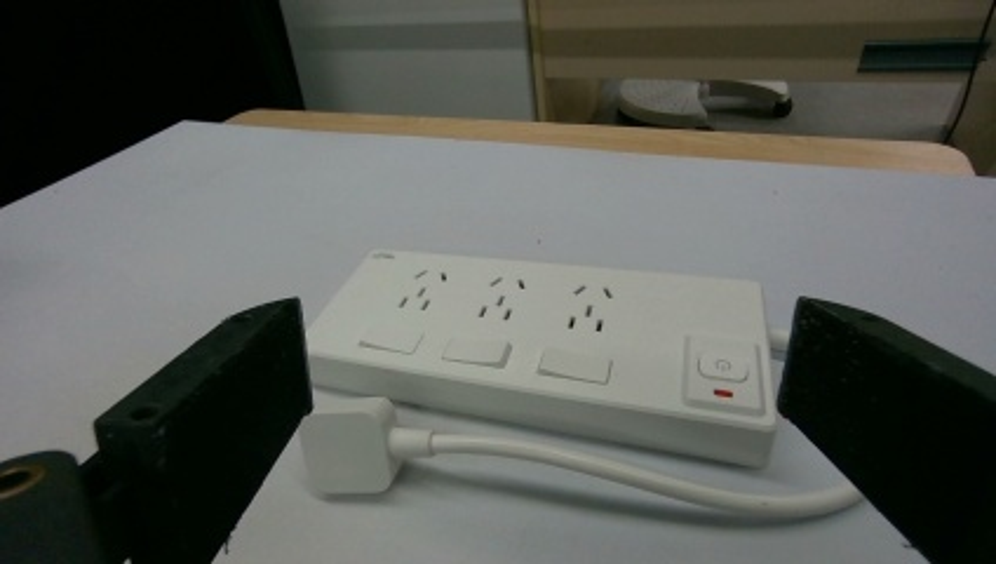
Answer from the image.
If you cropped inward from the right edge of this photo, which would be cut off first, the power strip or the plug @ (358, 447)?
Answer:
the power strip
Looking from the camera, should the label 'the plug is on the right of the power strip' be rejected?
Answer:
yes
